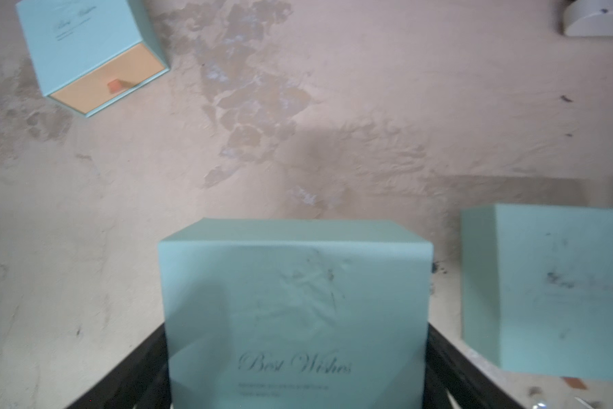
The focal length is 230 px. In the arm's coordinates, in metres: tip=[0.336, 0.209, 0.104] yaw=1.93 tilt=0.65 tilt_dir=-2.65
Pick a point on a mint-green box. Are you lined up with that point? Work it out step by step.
Mint-green box: pixel (542, 256)
Spot straight below the gripper: (305, 292)
Gap right in the picture ≈ 0.149 m
Gap up in the picture ≈ 0.029 m
Picture right, in the arm's axes = (cos(yaw), sin(yaw)) = (cos(1.93), sin(1.93)) = (-0.352, 0.936)
Picture up, in the arm's axes = (-sin(yaw), cos(yaw)) = (-0.936, -0.352)
Move = gap right * picture right + gap up * picture up = 0.149 * (-0.352, 0.936) + 0.029 * (-0.936, -0.352) = (-0.080, 0.129) m
Goal = tip + move = (0.336, 0.209) + (-0.080, 0.129) = (0.256, 0.338) m
Distance to move = sqrt((-0.080)^2 + 0.129^2) = 0.152 m
Lined up (within 0.02 m)? 0.152 >= 0.02, so no
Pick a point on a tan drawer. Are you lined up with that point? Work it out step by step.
Tan drawer: pixel (136, 64)
Spot straight below the gripper: (305, 292)
Gap right in the picture ≈ -0.146 m
Gap up in the picture ≈ 0.179 m
Picture right, in the arm's axes = (cos(yaw), sin(yaw)) = (cos(1.93), sin(1.93)) = (-0.352, 0.936)
Picture up, in the arm's axes = (-sin(yaw), cos(yaw)) = (-0.936, -0.352)
Move = gap right * picture right + gap up * picture up = -0.146 * (-0.352, 0.936) + 0.179 * (-0.936, -0.352) = (-0.116, -0.200) m
Goal = tip + move = (0.336, 0.209) + (-0.116, -0.200) = (0.220, 0.009) m
Distance to move = sqrt((-0.116)^2 + (-0.200)^2) = 0.231 m
Lined up (within 0.02 m)? 0.231 >= 0.02, so no
